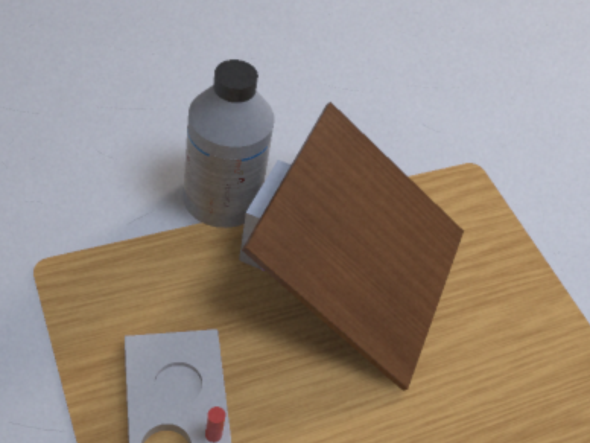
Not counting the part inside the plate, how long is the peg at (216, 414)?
approx. 0.03 m
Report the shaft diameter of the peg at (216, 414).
approx. 0.01 m
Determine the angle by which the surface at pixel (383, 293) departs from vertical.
approx. 58°
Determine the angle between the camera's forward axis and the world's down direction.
approx. 40°
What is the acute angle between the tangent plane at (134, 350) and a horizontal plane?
approx. 1°
